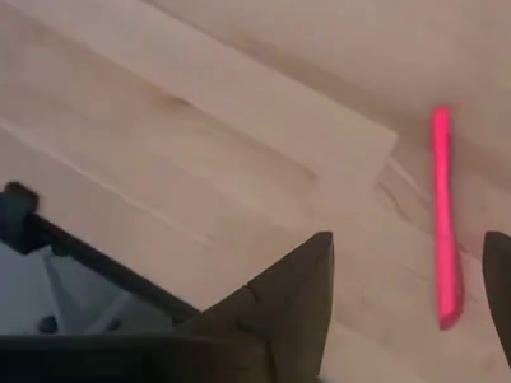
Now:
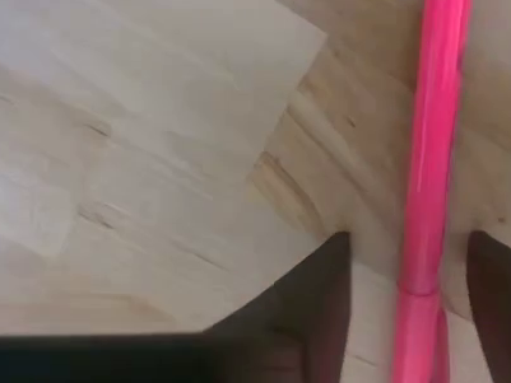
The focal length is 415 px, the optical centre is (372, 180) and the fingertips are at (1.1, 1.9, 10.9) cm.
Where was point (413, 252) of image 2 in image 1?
[439, 219]
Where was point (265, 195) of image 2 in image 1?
[378, 200]
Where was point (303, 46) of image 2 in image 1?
[388, 139]
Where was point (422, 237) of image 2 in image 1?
[442, 212]
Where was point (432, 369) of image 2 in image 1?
[453, 278]
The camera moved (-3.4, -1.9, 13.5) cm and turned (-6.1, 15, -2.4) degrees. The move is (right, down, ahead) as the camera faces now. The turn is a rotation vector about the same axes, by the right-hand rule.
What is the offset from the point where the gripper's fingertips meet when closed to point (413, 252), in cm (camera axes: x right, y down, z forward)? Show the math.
Match in image 1: (439, 219)
Lens distortion: small
Corrected for the turn = (439, 219) rotated by (6.1, -15, 2.4) degrees = (329, 175)
Disparity in x = 329 - 413 = -84 px
Pixels from centre = 329 - 372 = -43 px
Depth = (focal length * move right - pixels from centre * move ahead) / disparity = (415 * (-3.4) - (-43) * 13.5) / (-84) = (-1411 - (-580.5)) / (-84) = -830.5 / (-84) = 9.9 cm
Right of the camera = (x - centre x) * depth / focal length = (413 - 372) * 9.9 / 415 = 1.0 cm
Down from the camera = (y - centre y) * depth / focal length = (252 - 180) * 9.9 / 415 = 1.7 cm
Offset = (right, down, depth) - fingertips = (1.0, 1.7, 9.9) - (1.1, 1.9, 10.9) = (-0.1, -0.2, -1.0) cm
If I closed now, would that point be between the fingertips? yes
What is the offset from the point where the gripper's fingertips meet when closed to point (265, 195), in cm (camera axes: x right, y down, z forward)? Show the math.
Match in image 1: (378, 200)
Lens distortion: small
Corrected for the turn = (378, 200) rotated by (6.1, -15, 2.4) degrees = (267, 153)
Disparity in y = 153 - 195 = -42 px
Pixels from centre = 153 - 180 = -27 px
Depth = (focal length * move down - pixels from centre * move ahead) / disparity = (415 * (-1.9) - (-27) * 13.5) / (-42) = (-788.5 - (-364.5)) / (-42) = -424 / (-42) = 10.1 cm
Right of the camera = (x - centre x) * depth / focal length = (265 - 372) * 10.1 / 415 = -2.6 cm
Down from the camera = (y - centre y) * depth / focal length = (195 - 180) * 10.1 / 415 = 0.4 cm
Offset = (right, down, depth) - fingertips = (-2.6, 0.4, 10.1) - (1.1, 1.9, 10.9) = (-3.7, -1.5, -0.8) cm
If I closed now, would that point be between the fingertips? maybe
